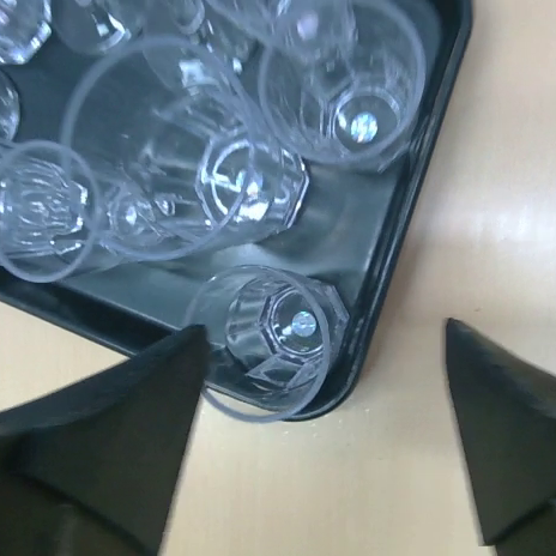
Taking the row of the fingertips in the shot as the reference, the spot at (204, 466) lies below it.
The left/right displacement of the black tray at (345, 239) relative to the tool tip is 8 mm right.
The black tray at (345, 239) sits 250 mm from the camera.
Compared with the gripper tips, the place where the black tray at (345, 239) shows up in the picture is higher.
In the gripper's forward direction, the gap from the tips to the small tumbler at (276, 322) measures 65 mm.
